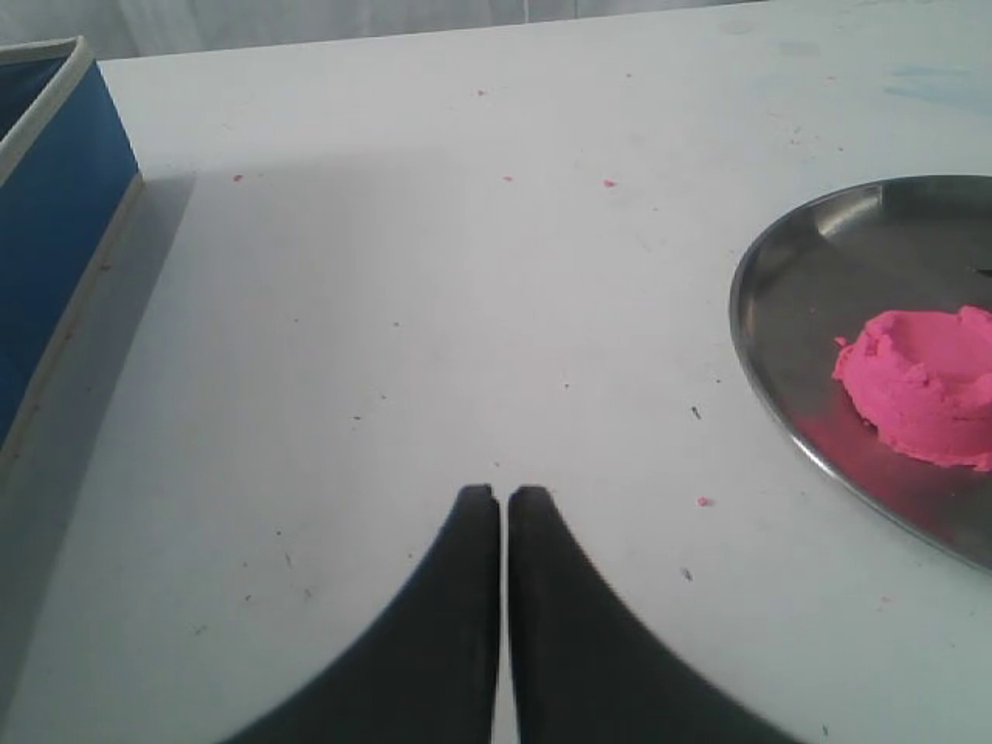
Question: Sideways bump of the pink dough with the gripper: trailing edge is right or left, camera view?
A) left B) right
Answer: A

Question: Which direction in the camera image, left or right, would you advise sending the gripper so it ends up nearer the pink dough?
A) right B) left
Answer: A

